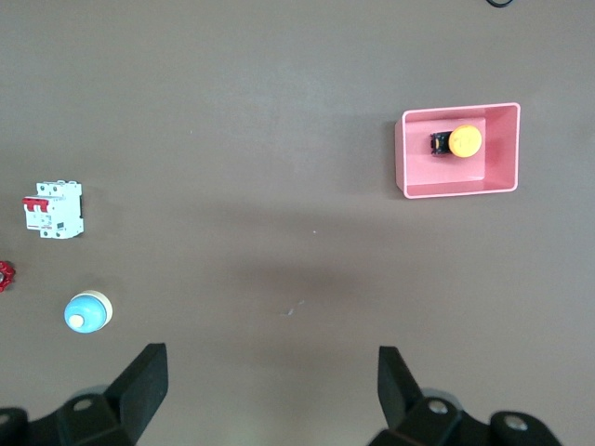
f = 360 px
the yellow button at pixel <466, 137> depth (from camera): 432 millimetres.
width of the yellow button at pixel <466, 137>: 40 millimetres.
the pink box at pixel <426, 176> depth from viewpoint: 522 millimetres.
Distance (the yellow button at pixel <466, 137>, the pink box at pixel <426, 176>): 98 millimetres.
